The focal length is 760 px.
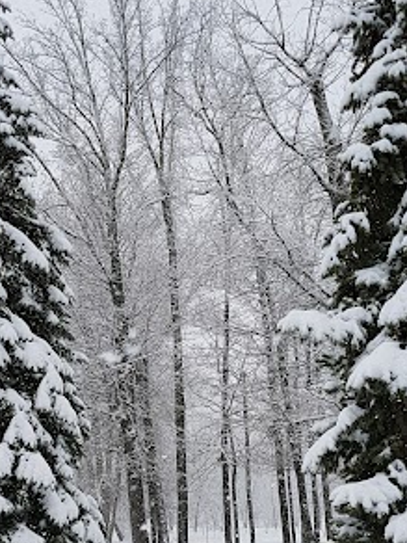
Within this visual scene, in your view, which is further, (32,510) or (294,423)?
(294,423)

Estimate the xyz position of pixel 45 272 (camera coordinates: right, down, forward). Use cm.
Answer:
(-221, 2, 1068)

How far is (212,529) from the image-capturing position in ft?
188

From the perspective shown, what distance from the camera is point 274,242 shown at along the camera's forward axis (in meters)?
16.7

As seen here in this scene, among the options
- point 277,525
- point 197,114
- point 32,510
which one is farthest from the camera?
point 277,525

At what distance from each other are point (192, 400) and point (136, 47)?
406 inches

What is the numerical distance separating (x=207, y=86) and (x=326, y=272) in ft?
53.8

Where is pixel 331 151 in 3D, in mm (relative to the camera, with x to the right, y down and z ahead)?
(2578, -2381, 15474)

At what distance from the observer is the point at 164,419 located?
93.2ft

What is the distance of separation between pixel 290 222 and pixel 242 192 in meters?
1.53

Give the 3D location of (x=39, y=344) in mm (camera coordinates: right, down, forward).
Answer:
(-2171, 981, 10030)

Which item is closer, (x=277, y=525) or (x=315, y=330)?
(x=315, y=330)

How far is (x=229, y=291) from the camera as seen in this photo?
66.1ft

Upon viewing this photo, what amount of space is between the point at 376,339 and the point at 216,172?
49.3ft

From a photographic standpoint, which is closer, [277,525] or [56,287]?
[56,287]

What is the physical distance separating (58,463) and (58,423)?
1.87 feet

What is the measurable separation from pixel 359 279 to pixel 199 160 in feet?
54.7

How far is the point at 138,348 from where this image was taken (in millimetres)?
20371

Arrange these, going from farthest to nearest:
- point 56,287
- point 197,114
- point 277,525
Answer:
point 277,525 > point 197,114 > point 56,287

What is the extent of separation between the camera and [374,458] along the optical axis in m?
5.63

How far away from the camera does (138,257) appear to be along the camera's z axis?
24181mm

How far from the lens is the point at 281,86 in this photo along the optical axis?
17629mm

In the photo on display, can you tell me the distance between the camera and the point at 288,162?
1654 centimetres
